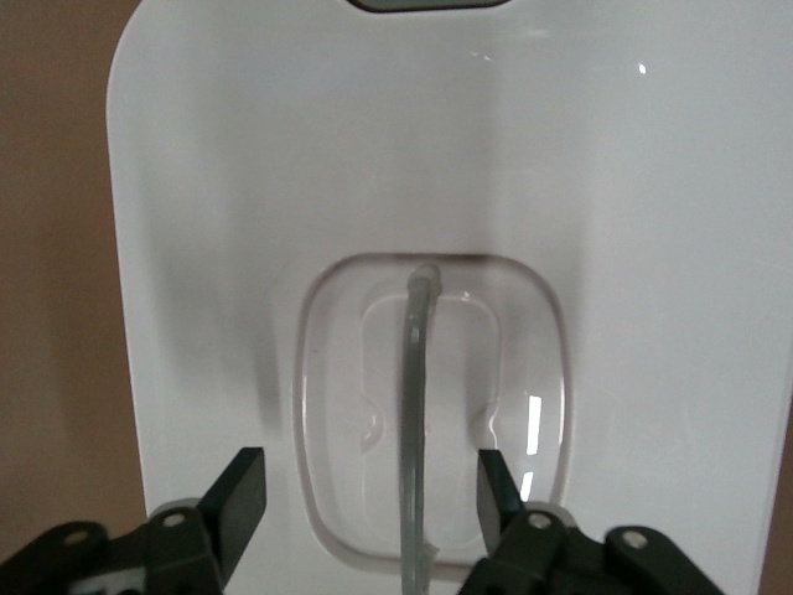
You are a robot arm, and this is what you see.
In 3D, how far are the fingertips from the recessed grey handle @ x=419, y=408?

3.6 centimeters

I need the approach-axis distance from the fingertips to the lid @ x=371, y=160.

1.8 centimeters

In the wrist cam, what up/down offset separates the end effector's pointing axis from the lid @ x=371, y=160?

11.2 centimeters up

